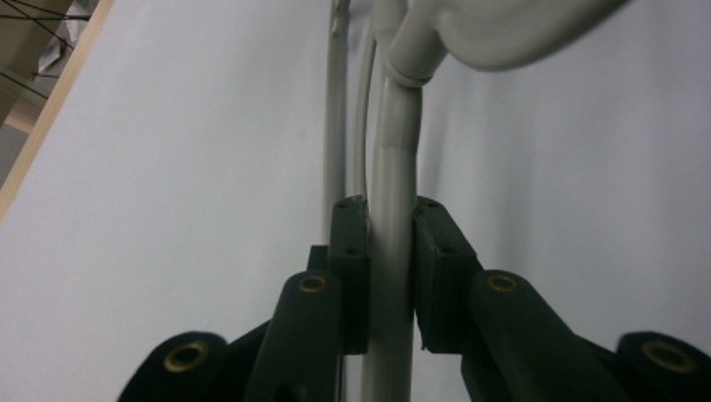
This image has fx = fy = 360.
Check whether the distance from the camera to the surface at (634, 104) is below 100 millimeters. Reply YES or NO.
NO
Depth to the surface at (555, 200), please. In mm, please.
151 millimeters
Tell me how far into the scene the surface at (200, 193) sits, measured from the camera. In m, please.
0.237 meters
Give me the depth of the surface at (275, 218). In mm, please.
205 millimeters
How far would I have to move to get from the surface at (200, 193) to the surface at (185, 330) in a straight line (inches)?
3.4 inches
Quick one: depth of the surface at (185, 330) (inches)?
8.0 inches
